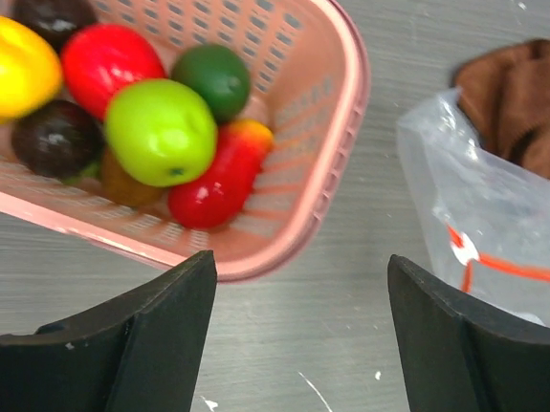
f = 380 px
<question>How wide is the green apple, for grasping purposes?
[A] 363 mm
[B] 75 mm
[C] 165 mm
[D] 797 mm</question>
<answer>[B] 75 mm</answer>
<question>Can you estimate how far the basket at (325, 140) is from the red fruit at (110, 58)?
[A] 282 mm
[B] 81 mm
[C] 122 mm
[D] 186 mm</question>
<answer>[D] 186 mm</answer>
<question>How far from the camera would you say the red fruit is?
[A] 136 mm
[B] 285 mm</question>
<answer>[B] 285 mm</answer>
